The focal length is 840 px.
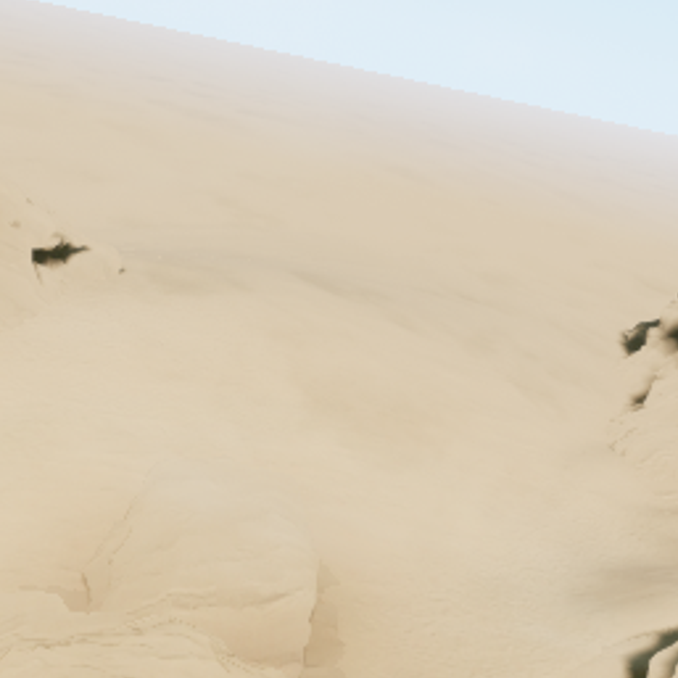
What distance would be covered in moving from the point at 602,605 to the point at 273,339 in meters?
24.8

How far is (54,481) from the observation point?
120 feet

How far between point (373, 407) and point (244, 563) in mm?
19515

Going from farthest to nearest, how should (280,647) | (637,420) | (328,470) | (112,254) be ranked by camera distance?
1. (637,420)
2. (112,254)
3. (328,470)
4. (280,647)

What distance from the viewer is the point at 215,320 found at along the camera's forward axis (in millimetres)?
51723

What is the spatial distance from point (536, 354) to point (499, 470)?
2684cm

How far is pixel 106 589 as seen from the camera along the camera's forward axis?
1203 inches

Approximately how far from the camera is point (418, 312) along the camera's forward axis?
2800 inches

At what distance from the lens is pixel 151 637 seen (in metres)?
17.8

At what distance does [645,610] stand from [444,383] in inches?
880

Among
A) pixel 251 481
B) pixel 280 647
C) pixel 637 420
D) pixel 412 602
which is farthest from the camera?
pixel 637 420

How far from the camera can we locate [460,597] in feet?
125

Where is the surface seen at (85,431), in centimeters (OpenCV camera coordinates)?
(-1160, 459, 3948)

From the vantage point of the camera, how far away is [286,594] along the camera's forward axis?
30.4 meters

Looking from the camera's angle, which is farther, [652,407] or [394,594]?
[652,407]

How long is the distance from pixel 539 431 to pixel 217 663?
137 ft

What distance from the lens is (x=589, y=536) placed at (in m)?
45.6

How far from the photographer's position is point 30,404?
40.2 metres

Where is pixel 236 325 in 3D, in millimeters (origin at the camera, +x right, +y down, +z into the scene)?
(-6047, -343, 51922)

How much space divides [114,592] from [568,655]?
19.2 meters

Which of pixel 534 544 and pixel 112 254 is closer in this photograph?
pixel 534 544

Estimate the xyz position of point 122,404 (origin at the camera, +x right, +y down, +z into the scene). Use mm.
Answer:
(-10481, 3577, 41948)

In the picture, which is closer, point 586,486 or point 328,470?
point 328,470
